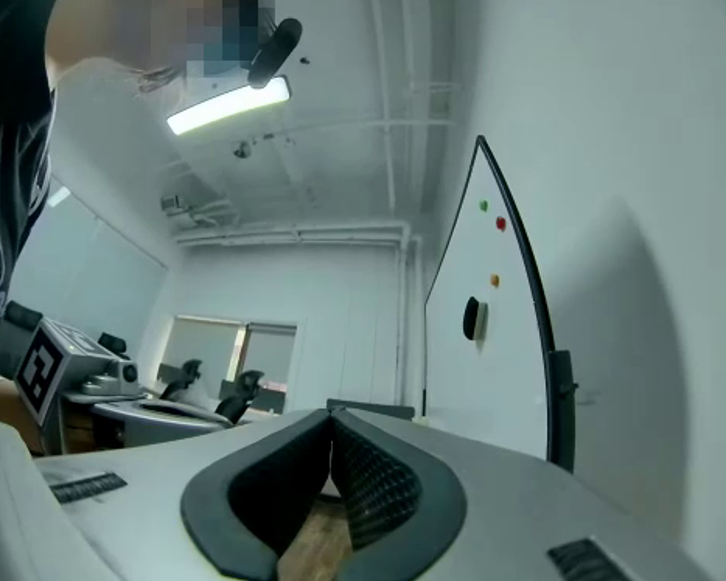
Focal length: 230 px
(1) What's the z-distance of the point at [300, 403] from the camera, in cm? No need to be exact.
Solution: 211 cm or so.
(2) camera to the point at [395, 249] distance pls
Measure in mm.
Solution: I'd say 2713 mm.
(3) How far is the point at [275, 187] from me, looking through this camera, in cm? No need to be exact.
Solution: I'd estimate 278 cm.
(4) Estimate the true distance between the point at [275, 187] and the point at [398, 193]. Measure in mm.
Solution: About 1582 mm.
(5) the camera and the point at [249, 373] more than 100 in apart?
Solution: No
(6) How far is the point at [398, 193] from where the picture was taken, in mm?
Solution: Looks like 2637 mm.
